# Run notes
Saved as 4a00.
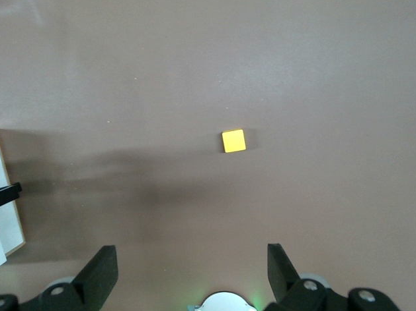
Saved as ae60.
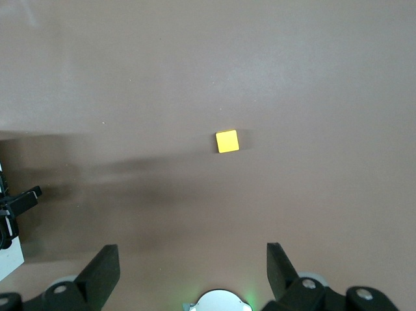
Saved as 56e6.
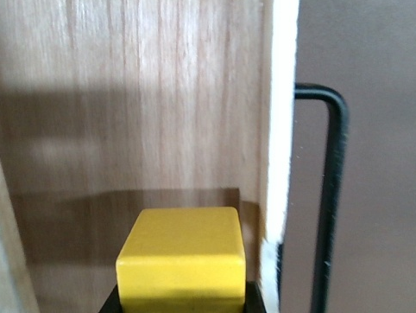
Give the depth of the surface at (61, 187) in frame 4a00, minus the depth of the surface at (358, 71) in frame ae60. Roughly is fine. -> 11 cm
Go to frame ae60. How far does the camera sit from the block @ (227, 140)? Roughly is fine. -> 63 cm
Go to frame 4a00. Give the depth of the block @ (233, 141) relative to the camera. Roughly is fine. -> 63 cm
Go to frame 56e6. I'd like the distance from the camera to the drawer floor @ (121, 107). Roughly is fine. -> 18 cm
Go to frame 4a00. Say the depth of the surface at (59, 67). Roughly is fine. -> 66 cm
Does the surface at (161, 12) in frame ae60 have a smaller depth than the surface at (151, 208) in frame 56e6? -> no
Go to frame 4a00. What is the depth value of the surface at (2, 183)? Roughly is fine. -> 71 cm
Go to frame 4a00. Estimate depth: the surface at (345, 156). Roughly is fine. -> 64 cm
